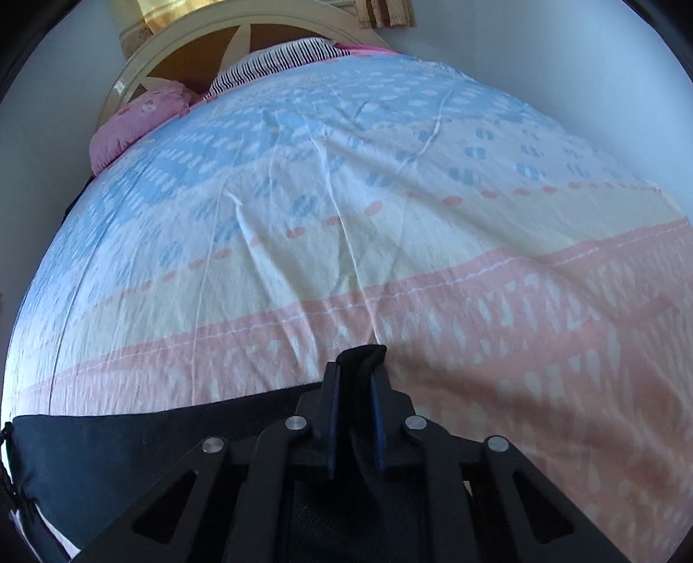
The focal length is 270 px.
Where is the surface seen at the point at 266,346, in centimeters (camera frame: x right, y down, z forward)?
(-4.6, 3.7, 14.8)

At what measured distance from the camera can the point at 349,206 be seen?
0.206m

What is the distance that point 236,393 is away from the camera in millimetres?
133

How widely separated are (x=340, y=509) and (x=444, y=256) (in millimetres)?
145

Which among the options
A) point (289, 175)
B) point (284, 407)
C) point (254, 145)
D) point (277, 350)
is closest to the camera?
point (284, 407)

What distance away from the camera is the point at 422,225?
177mm

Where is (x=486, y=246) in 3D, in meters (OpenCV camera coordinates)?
(0.087, -0.023, 0.154)

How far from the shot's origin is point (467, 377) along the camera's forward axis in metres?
0.112

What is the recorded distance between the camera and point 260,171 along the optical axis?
277mm

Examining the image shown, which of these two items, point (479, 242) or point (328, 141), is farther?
point (328, 141)

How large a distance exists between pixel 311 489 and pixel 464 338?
0.329 feet

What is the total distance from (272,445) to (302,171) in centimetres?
24.9

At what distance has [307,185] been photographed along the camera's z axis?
0.237 metres

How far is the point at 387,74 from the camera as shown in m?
0.490

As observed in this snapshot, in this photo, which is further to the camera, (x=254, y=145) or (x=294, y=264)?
(x=254, y=145)

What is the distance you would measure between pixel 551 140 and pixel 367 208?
0.926ft

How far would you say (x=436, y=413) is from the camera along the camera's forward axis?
0.350ft
